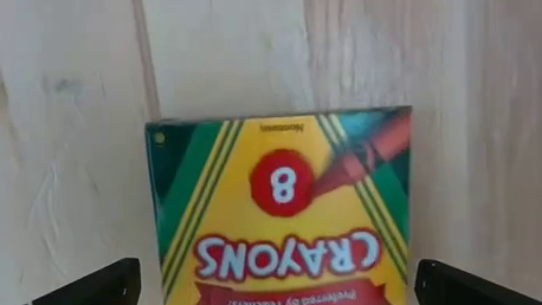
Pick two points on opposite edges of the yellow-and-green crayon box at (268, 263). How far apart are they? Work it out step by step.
Real size ≈ 6.7 cm
Edge pixels: (160, 263), (406, 263)
Size in the image = 406 − 160 = 246 px
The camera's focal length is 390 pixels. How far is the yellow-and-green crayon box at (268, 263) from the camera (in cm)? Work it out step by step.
Distance = focal length × real size ÷ size in the image = 390 × 6.7 ÷ 246 = 10.6 cm
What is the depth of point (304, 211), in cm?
10.1
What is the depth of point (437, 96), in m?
0.105
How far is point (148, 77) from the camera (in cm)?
10.6
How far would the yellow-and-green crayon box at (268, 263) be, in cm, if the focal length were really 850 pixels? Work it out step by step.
Distance = focal length × real size ÷ size in the image = 850 × 6.7 ÷ 246 = 23.2 cm
